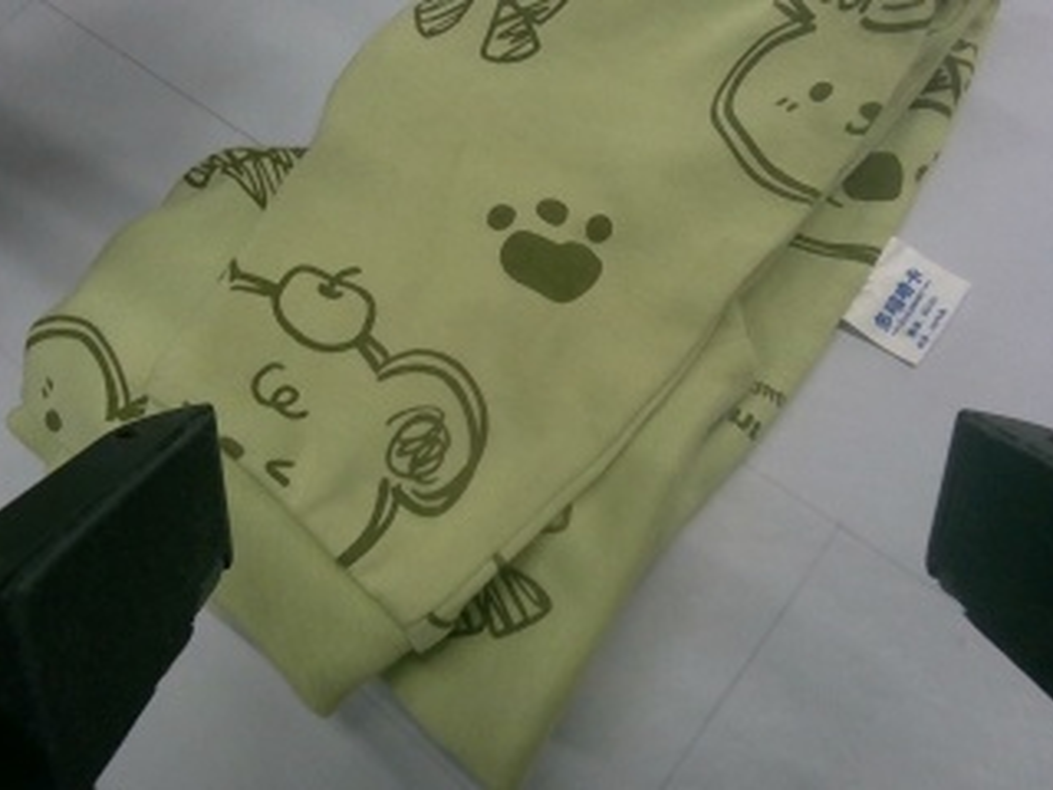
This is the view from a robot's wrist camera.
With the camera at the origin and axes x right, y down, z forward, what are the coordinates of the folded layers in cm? (-0.1, -2.4, 15.6)
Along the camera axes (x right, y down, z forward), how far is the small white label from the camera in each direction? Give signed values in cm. (9.4, -2.2, 16.8)
